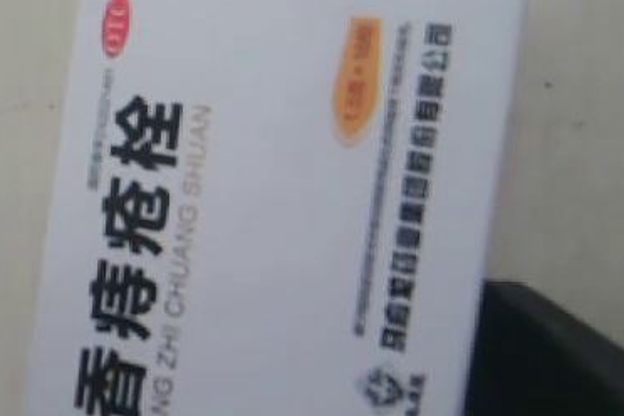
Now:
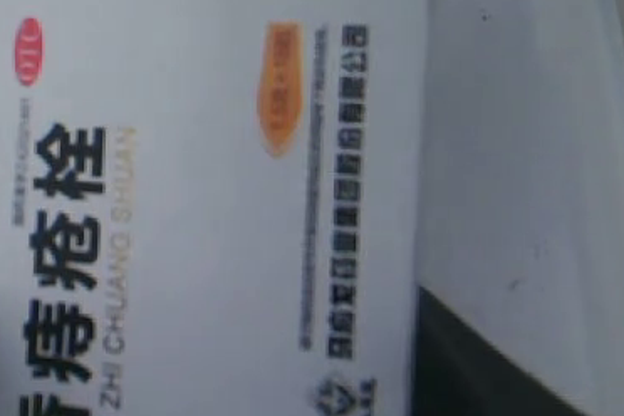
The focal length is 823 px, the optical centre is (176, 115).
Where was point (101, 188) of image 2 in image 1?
moved
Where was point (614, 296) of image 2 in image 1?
out of view
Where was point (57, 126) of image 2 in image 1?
moved
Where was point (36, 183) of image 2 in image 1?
moved
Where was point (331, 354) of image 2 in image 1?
moved
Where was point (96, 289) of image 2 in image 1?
moved
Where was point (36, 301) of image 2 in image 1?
moved
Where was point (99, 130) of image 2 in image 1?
moved
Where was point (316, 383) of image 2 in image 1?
moved
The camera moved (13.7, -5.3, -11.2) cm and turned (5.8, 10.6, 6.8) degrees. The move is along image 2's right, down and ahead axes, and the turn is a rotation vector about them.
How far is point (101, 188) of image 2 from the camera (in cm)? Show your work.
In image 1: it moved, so can't triangulate
Depth ≈ 11.0 cm
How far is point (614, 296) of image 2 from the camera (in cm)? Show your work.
In image 1: out of view, so can't triangulate
Depth ≈ 21.6 cm
